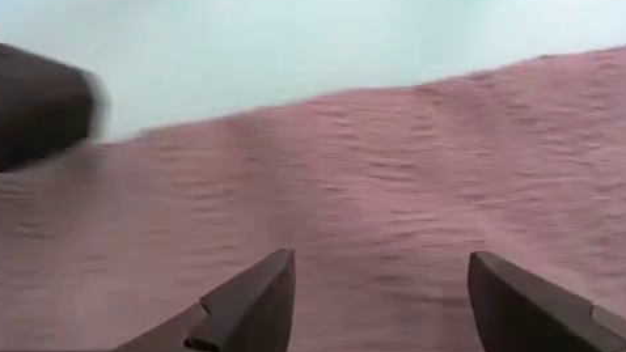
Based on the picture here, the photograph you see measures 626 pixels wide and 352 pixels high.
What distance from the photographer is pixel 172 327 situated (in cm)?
6.5

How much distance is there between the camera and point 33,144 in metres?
0.136

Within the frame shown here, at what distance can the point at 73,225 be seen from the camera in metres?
0.165

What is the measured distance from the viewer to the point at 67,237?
0.162m

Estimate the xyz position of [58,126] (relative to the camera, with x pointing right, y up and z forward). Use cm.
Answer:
(-8.2, 1.6, 14.2)

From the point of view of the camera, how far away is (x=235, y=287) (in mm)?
80

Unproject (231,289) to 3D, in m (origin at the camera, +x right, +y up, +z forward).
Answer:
(-0.015, -0.021, 0.079)

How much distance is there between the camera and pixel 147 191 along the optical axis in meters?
0.165

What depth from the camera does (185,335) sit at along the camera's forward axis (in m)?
0.062

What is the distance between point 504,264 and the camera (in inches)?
3.61

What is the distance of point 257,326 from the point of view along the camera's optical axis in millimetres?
73
